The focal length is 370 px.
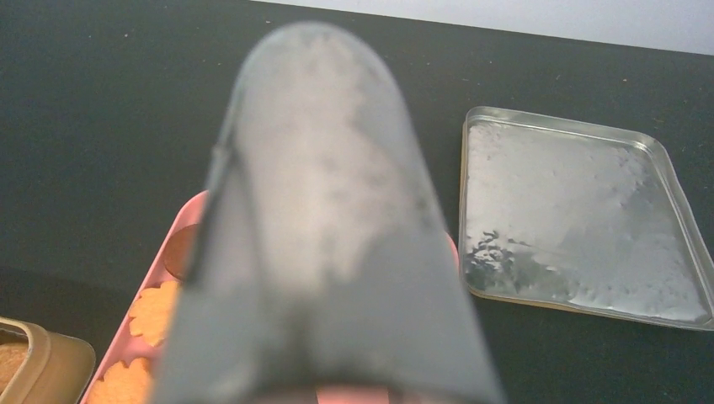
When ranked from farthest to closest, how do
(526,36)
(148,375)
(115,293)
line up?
(526,36) → (115,293) → (148,375)

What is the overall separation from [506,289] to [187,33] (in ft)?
1.471

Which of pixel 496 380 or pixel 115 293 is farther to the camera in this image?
pixel 115 293

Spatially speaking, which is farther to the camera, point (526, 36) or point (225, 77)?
point (526, 36)

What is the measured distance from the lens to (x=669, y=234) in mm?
289

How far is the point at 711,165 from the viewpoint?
1.098 ft

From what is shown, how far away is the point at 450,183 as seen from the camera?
12.59 inches

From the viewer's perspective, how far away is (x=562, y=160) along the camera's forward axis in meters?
0.330

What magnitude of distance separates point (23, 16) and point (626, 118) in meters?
0.715

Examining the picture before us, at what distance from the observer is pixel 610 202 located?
0.305m

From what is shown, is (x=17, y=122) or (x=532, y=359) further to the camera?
(x=17, y=122)

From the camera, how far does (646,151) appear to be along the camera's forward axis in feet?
1.105

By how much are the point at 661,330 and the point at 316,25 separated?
0.451 m

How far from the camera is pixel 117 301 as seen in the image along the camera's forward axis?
261 millimetres

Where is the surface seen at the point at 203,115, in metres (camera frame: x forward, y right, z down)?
(0.363, -0.149, -0.087)

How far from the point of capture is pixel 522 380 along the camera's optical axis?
0.235 m

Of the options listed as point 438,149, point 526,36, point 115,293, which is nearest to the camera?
point 115,293

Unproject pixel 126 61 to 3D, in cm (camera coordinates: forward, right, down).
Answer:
(41.0, -25.7, -16.2)

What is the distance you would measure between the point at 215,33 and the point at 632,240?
0.480 metres

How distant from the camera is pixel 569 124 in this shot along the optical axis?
348mm

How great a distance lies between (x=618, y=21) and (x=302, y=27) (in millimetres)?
385

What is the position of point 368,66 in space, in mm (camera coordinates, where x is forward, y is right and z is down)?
(407, 17, -153)

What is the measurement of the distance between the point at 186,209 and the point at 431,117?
0.241 meters
